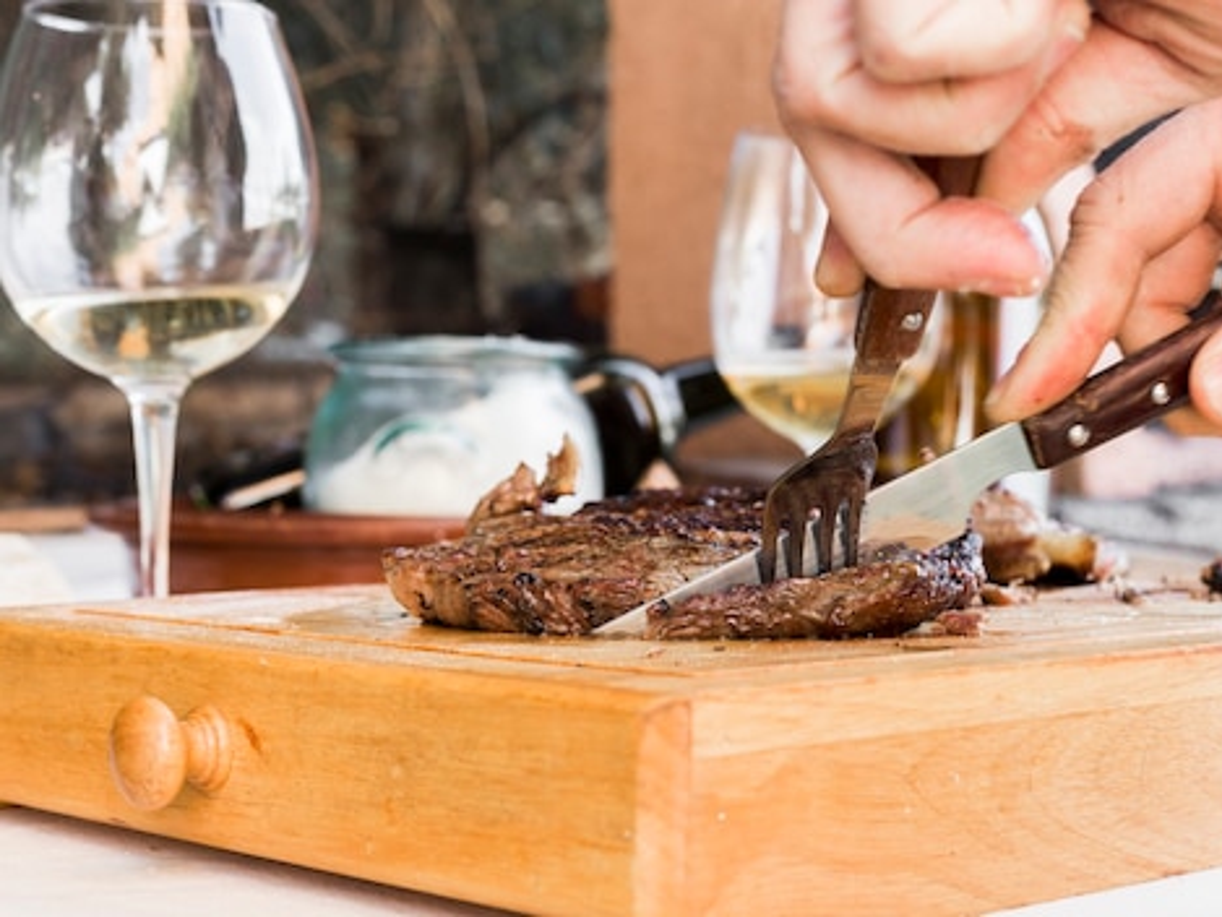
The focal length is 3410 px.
(1) longest dimension the steak at pixel [655, 564]
Solution: I make the steak at pixel [655, 564] about 14.2 centimeters.
(2) What's the distance to the fork at pixel [853, 441] from the camera position?
Solution: About 81.3 centimeters from the camera.
